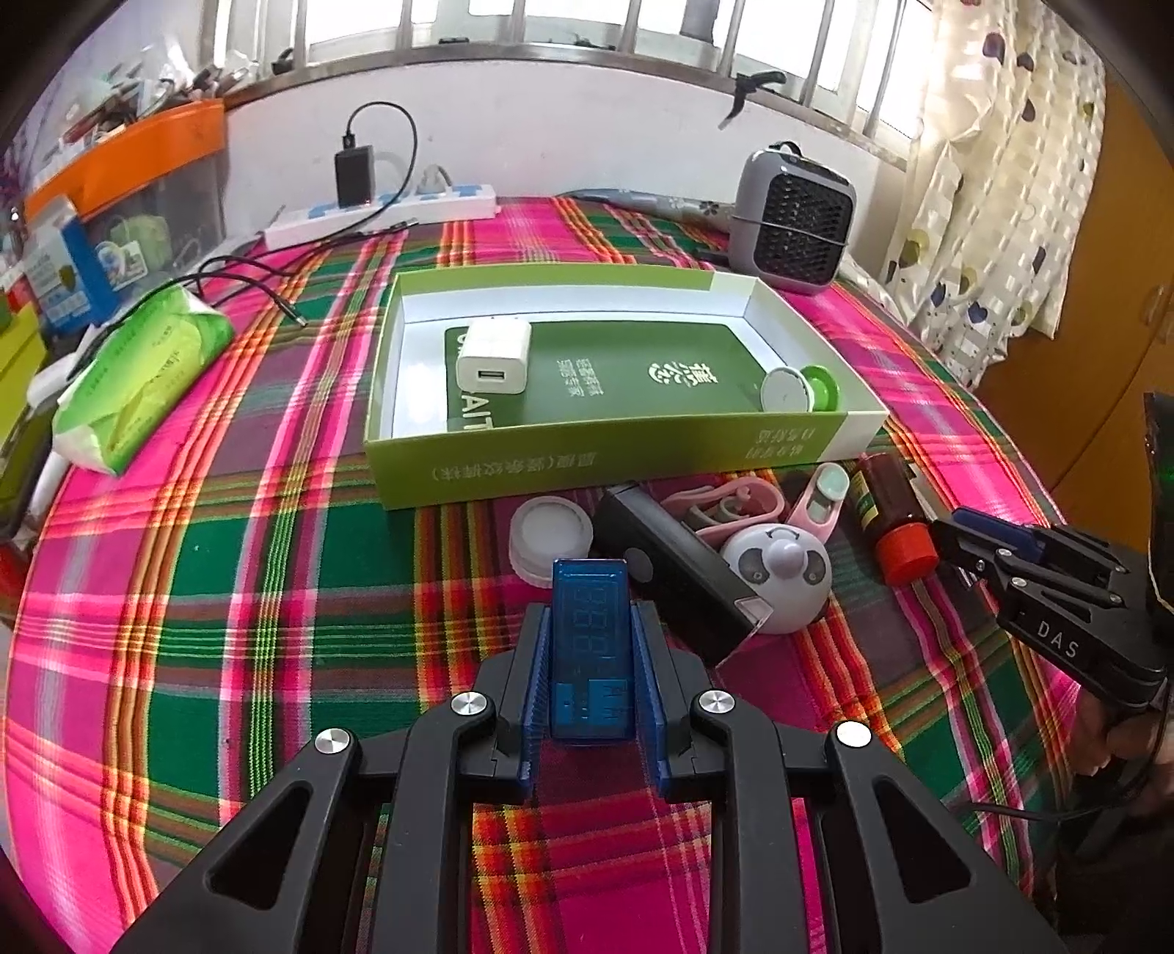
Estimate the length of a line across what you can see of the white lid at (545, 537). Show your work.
Real size ≈ 3.1 cm
Endpoints: (510, 567), (581, 508)
Size in pixels = √((581 - 510)² + (567 - 508)²) = 92 px
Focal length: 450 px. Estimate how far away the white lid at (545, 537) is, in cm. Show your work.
Depth = focal length × real size / size in pixels = 450 × 3.1 / 92 = 15.2 cm
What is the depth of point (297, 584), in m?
0.14
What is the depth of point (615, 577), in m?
0.12
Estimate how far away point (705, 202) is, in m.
0.44
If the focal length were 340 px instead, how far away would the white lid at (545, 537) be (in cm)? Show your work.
Depth = focal length × real size / size in pixels = 340 × 3.1 / 92 = 11.5 cm
